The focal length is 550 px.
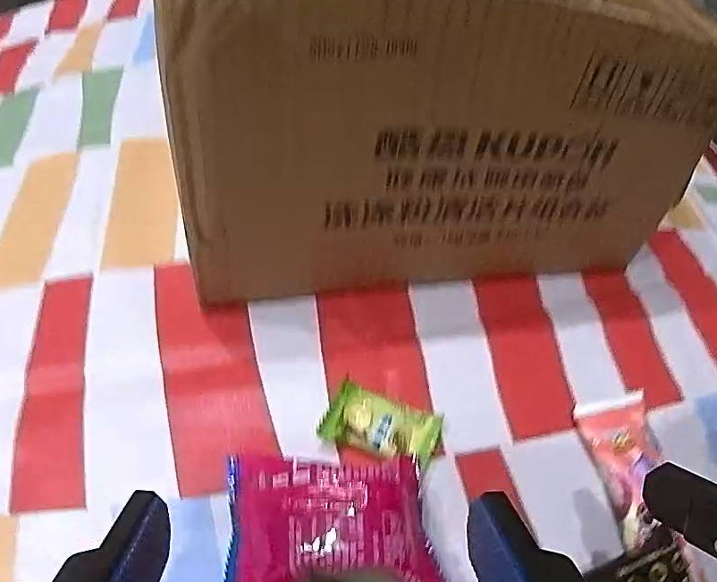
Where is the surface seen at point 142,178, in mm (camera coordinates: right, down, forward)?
(-122, -67, 294)

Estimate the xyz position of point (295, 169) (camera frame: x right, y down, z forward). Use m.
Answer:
(-0.021, -0.042, 0.187)

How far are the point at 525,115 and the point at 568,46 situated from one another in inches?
1.24

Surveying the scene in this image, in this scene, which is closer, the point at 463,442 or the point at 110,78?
the point at 463,442

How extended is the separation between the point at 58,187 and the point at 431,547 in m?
0.28

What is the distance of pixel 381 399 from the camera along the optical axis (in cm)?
21.0

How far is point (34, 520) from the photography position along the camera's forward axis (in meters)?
0.17

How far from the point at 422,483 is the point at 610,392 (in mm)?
106

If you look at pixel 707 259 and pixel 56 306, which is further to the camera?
pixel 707 259

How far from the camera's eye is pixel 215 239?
8.02 inches

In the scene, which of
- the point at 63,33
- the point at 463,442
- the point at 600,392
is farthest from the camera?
the point at 63,33

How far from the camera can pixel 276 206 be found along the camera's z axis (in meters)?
0.20

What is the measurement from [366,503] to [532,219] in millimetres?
143

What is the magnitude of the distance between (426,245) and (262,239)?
7.1 centimetres

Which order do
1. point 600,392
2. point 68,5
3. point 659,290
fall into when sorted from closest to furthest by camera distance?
point 600,392 → point 659,290 → point 68,5

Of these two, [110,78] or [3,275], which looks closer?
[3,275]

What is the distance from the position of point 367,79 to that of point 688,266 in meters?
0.26

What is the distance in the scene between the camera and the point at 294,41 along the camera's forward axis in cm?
14.7

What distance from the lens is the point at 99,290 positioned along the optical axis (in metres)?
0.24

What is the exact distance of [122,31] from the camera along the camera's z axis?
424 mm

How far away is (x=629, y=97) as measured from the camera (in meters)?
0.18

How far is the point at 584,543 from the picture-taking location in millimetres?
191

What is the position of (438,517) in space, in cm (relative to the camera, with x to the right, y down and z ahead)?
(3.1, 8.4, 19.3)
